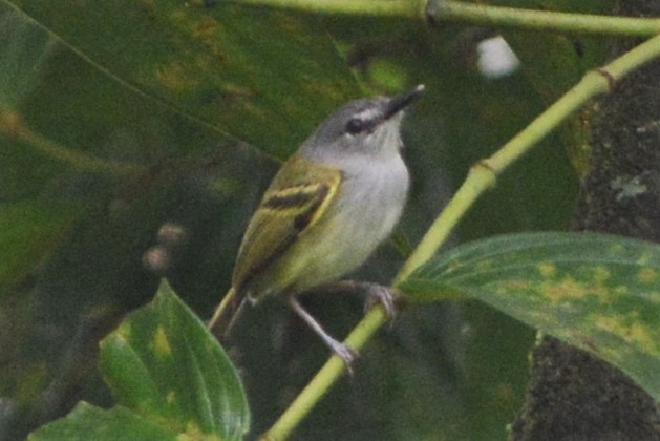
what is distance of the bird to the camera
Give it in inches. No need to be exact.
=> 24 in
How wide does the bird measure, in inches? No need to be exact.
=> 2 in
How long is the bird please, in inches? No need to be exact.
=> 4 in
